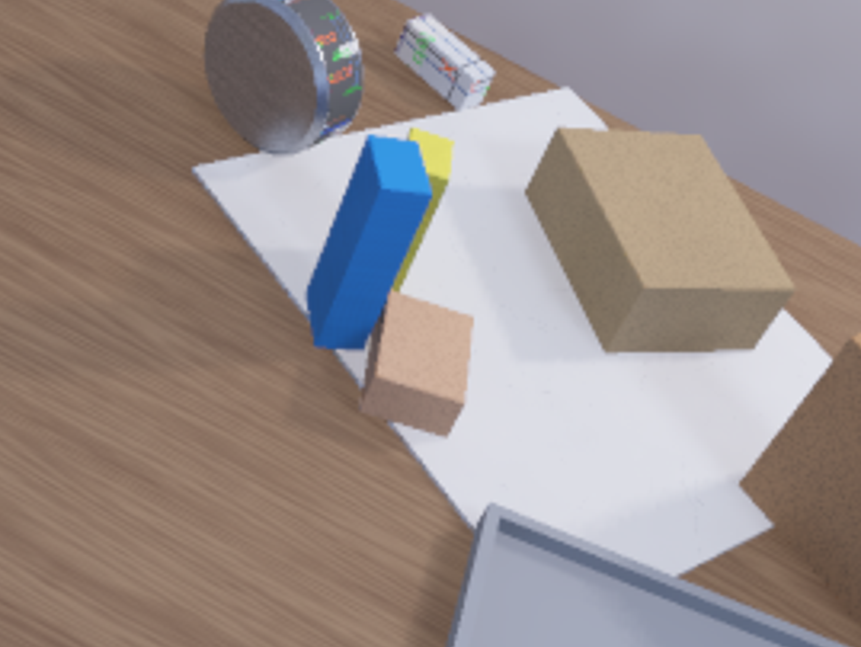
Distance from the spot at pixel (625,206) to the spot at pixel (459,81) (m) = 0.144 m
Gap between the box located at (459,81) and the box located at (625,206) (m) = 0.069 m
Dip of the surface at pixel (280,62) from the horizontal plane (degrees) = 90 deg
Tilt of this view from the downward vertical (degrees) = 49 deg
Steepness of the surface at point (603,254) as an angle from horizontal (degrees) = 89 deg
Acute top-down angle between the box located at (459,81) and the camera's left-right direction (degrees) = 44 deg
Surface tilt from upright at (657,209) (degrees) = 90 deg
